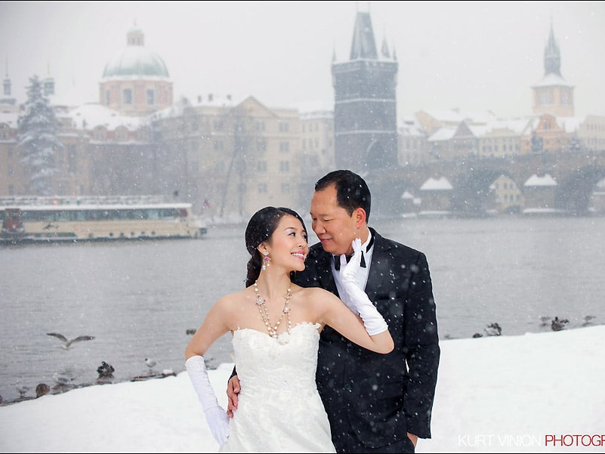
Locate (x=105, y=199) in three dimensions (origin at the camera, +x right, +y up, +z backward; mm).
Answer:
(-8783, 1245, -38654)

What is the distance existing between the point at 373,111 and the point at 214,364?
42583 millimetres

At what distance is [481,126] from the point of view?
5647cm

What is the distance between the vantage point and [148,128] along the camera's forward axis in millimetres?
45614

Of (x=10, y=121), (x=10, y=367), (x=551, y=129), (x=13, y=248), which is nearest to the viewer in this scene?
(x=10, y=367)

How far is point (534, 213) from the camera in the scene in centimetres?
4185

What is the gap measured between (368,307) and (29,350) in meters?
12.1

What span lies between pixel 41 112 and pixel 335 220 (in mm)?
40003

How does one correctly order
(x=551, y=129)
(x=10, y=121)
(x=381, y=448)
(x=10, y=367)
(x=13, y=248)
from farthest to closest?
(x=551, y=129) → (x=10, y=121) → (x=13, y=248) → (x=10, y=367) → (x=381, y=448)

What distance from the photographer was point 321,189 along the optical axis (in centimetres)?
227

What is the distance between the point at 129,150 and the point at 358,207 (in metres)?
43.1

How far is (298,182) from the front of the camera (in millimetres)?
44976

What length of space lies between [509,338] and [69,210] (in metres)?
24.3

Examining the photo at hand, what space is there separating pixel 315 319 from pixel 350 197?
1.09ft

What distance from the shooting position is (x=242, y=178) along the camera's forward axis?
134 feet

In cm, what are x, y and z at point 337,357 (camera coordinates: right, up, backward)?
(9, -35, -231)

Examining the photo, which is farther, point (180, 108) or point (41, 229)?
point (180, 108)

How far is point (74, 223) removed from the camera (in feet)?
98.7

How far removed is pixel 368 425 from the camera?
7.50ft

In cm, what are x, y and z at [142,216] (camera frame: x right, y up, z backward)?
(-555, 37, -3008)

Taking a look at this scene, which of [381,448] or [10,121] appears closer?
[381,448]

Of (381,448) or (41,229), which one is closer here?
(381,448)

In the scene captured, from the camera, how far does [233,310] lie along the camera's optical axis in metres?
2.26
